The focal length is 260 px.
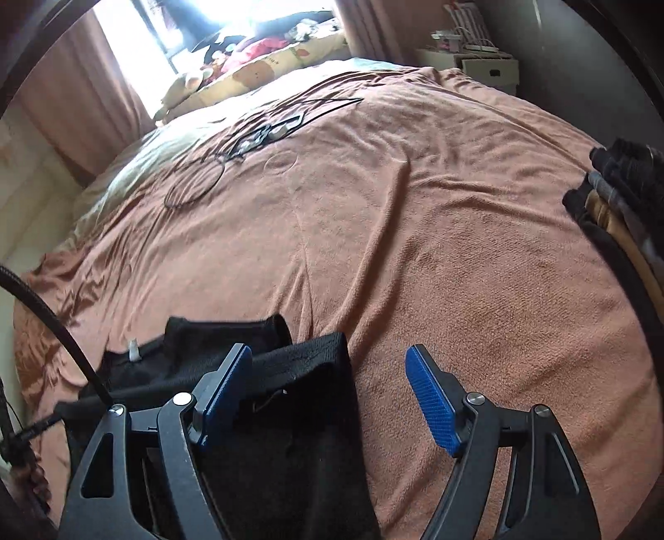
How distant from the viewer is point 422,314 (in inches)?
7.47

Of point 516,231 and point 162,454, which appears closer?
point 162,454

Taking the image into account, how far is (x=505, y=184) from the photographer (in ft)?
0.800

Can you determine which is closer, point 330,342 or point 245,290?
point 330,342

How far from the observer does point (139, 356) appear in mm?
211

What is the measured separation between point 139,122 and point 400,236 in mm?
1398

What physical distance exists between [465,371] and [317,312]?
0.128m

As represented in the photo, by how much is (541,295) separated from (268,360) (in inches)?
8.28

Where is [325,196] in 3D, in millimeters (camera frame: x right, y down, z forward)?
(-8, -101, 305)

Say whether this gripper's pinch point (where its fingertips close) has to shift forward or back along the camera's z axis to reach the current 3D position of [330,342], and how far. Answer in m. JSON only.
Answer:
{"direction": "forward", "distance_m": 0.044}

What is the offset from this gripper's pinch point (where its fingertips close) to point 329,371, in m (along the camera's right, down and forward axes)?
(-0.003, 0.021, 0.034)

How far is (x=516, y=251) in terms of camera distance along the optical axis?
19.2cm

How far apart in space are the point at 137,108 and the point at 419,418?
4.989ft

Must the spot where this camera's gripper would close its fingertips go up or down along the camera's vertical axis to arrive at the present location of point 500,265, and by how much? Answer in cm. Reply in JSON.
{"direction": "up", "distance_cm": 5.0}

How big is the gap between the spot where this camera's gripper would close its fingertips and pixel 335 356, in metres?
0.038

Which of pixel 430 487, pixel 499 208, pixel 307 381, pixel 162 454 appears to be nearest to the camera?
pixel 162 454

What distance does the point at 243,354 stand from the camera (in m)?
0.105

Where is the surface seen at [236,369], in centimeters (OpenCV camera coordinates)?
(-3.8, 3.5, 9.6)

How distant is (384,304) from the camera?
206 millimetres

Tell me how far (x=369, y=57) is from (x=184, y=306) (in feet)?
4.532

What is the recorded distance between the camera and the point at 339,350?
16.9 cm

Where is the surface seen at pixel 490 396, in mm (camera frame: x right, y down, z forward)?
(99, 73, 133)

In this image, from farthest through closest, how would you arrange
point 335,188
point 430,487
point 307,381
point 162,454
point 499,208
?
1. point 335,188
2. point 499,208
3. point 307,381
4. point 430,487
5. point 162,454

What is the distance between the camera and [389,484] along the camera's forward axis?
11.9 cm

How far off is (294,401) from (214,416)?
0.330 feet

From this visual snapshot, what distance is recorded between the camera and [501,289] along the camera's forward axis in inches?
7.02

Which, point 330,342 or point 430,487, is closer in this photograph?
point 430,487
